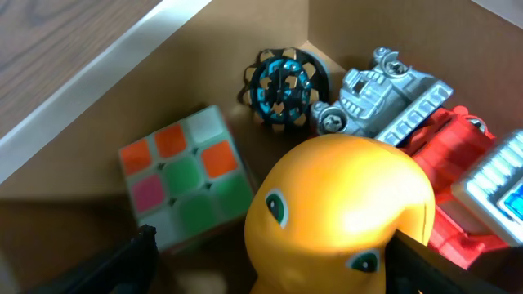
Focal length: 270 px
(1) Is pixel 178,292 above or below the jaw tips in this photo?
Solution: below
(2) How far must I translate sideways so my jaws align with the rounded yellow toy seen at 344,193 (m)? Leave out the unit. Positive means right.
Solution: 0.025
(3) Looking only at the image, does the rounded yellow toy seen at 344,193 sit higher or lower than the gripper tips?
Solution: higher
